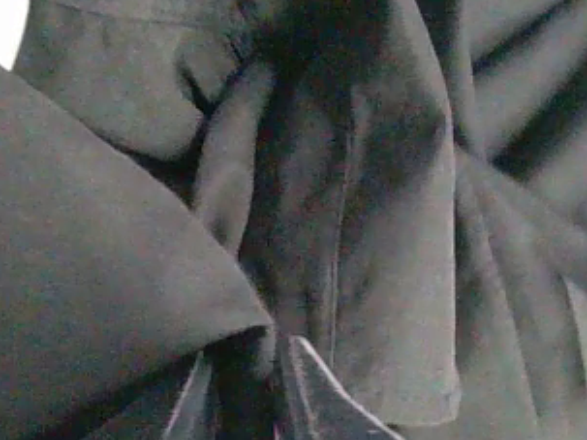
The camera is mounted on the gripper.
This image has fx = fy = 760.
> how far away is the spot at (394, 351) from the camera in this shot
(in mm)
Close to 156 mm.
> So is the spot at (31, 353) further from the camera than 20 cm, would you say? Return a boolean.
false
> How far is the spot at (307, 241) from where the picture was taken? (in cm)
The spot at (307, 241) sits about 16.0 cm away.
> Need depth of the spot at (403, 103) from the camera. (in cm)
The depth is 15.9 cm.
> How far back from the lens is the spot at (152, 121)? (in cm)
Roughly 16.4 cm.
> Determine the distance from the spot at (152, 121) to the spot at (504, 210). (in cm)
The distance is about 9.4 cm.
